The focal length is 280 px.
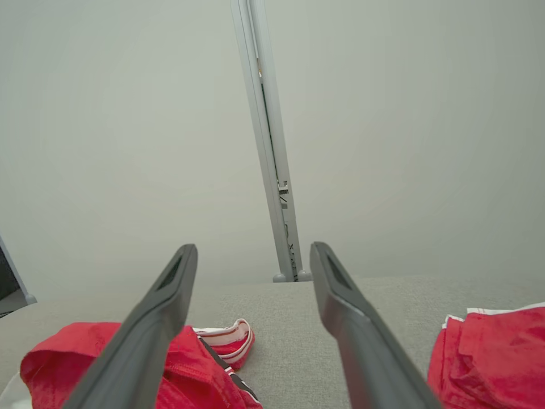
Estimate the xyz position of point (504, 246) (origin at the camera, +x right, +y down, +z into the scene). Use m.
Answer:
(0.545, 0.100, 0.689)

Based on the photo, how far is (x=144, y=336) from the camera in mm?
67

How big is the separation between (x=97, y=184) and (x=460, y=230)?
97.3cm

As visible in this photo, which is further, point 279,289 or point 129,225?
point 129,225

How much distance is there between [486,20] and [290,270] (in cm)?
70.3

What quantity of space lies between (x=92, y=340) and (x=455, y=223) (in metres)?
0.75

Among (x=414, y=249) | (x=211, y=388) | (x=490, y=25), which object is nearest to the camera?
(x=211, y=388)

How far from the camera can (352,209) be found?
0.72 metres

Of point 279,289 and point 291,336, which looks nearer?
point 291,336

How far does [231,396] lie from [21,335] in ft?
1.54

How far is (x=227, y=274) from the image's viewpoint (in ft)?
2.68

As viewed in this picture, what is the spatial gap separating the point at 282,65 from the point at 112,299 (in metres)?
0.63

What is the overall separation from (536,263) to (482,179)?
253 millimetres

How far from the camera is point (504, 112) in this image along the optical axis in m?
0.60

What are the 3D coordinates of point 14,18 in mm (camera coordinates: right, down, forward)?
(-696, -505, 667)

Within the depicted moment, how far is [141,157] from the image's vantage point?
746 mm

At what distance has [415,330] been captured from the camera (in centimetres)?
33.5

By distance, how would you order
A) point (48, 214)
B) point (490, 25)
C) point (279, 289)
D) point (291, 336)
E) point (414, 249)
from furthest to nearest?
point (48, 214) → point (414, 249) → point (490, 25) → point (279, 289) → point (291, 336)

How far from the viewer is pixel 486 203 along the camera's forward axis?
66.6 centimetres

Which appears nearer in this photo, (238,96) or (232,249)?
(238,96)

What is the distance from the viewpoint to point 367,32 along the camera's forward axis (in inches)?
23.88

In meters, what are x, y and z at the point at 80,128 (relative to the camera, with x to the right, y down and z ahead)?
(-0.541, -0.216, 0.739)

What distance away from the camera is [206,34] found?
2.134 ft
